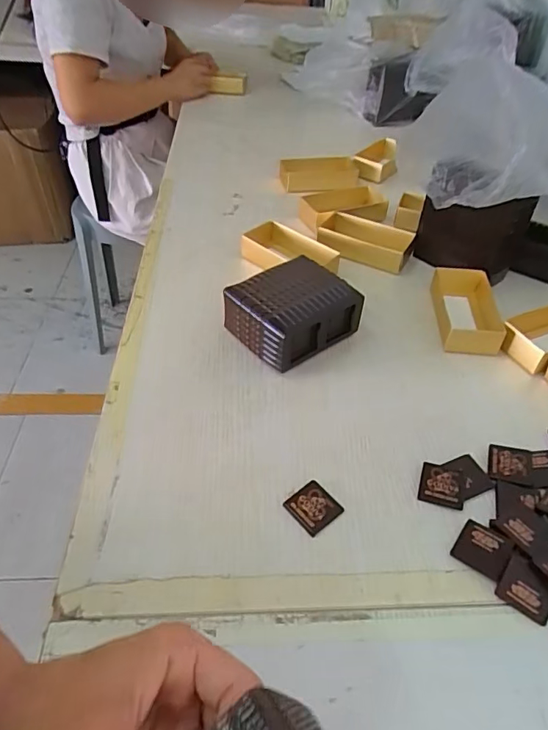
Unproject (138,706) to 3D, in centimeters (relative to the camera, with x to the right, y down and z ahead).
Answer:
(-5.2, 13.1, 19.1)

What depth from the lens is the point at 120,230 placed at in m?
1.276

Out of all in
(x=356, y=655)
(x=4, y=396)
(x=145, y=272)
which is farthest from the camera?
(x=4, y=396)

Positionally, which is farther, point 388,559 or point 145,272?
point 145,272

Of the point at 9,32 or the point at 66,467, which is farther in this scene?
the point at 9,32

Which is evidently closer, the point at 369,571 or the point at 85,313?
the point at 369,571

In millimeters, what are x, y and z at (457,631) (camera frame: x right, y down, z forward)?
(119, 173, 323)

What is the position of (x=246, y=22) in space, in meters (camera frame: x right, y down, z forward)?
(-0.099, -1.228, 1.784)

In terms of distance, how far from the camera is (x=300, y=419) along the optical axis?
0.451 m

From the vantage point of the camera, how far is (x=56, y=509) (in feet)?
4.098

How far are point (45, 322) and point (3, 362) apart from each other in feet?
0.708

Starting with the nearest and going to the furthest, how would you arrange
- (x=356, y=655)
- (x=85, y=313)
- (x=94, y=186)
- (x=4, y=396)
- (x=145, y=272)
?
(x=356, y=655) → (x=145, y=272) → (x=94, y=186) → (x=4, y=396) → (x=85, y=313)

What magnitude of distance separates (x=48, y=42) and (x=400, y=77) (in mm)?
713

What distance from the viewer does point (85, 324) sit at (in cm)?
174.5

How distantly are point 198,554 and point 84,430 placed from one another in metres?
1.164

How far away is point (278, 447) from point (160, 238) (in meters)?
0.389

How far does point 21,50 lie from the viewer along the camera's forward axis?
163.6 centimetres

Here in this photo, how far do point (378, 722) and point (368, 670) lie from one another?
0.085 ft

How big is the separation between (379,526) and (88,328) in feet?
5.122

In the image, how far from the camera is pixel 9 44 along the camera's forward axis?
64.11 inches

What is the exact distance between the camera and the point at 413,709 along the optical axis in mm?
290

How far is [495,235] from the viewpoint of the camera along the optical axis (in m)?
0.569

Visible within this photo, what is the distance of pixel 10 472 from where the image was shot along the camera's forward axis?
1294 millimetres
